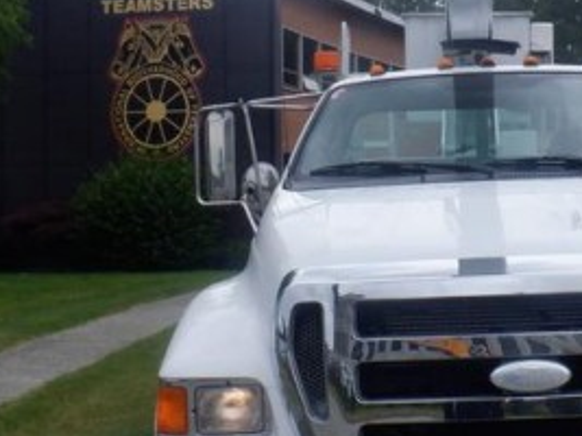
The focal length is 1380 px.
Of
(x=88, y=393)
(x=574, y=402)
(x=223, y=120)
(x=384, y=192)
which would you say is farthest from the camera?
(x=88, y=393)

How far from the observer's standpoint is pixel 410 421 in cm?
388

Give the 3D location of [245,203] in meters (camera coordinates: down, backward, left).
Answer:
(-0.07, -6.33, 0.20)

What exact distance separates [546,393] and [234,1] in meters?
26.4

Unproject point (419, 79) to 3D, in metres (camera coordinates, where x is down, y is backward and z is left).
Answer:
(-0.61, -6.00, -0.56)

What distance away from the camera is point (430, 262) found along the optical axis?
403 cm

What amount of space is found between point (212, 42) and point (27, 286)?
8.20 metres

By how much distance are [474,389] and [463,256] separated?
0.42 metres

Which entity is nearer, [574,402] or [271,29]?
[574,402]

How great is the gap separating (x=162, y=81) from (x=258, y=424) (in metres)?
27.0

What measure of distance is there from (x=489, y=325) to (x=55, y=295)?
1804 centimetres

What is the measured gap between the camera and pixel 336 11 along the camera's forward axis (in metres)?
33.2

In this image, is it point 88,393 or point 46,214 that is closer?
point 88,393

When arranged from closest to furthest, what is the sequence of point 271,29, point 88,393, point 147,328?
point 88,393, point 147,328, point 271,29

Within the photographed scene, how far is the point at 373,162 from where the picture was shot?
18.1 ft

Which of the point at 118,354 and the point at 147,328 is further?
the point at 147,328

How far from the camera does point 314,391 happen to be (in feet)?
13.0

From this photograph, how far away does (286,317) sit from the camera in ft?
13.2

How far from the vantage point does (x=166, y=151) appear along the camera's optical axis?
3092 centimetres

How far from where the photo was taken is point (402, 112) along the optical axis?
589 cm

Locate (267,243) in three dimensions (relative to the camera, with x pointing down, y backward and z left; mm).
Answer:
(87, -4883, 82)

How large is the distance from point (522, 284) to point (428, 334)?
302mm

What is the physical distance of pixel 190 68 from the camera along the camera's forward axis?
1191 inches
